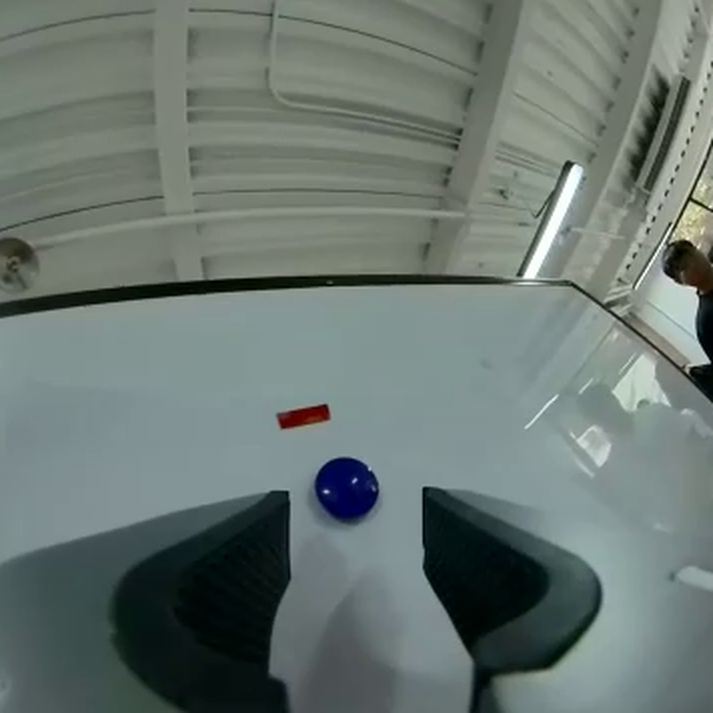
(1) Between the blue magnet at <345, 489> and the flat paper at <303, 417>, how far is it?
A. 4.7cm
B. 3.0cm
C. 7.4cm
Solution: A
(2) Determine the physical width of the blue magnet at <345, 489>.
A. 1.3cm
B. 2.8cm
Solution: B
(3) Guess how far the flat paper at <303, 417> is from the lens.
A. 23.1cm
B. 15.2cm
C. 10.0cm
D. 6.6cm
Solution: B
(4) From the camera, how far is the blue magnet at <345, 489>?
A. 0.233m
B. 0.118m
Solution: B
